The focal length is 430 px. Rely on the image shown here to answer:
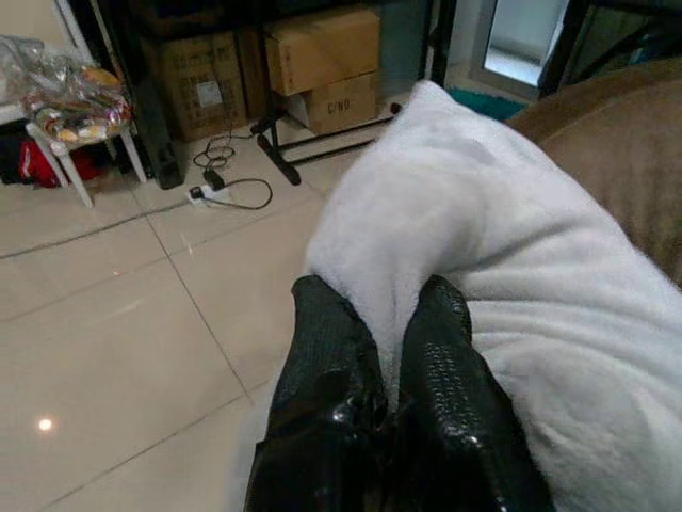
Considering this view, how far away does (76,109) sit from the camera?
1.305 m

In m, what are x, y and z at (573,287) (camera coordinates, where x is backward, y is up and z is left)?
(-0.099, -0.008, -0.053)

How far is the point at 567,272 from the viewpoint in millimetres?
102

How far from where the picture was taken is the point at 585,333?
0.090m

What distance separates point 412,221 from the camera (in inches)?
3.34

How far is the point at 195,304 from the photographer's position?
3.792 ft

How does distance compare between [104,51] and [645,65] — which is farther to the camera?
[104,51]

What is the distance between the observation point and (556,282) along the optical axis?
10.1cm

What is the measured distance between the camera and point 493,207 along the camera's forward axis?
0.107m

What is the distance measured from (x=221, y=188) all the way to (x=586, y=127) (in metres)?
1.192

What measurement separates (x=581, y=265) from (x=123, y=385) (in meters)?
1.088

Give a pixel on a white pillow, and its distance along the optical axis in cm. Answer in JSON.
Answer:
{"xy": [510, 245], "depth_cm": 10.6}

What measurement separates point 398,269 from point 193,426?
3.196 feet

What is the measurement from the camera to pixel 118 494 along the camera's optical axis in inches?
32.71

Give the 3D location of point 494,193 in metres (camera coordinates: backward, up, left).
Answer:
(-0.109, 0.015, -0.038)

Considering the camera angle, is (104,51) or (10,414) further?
(104,51)

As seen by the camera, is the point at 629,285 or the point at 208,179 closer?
the point at 629,285

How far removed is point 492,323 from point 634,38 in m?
0.967
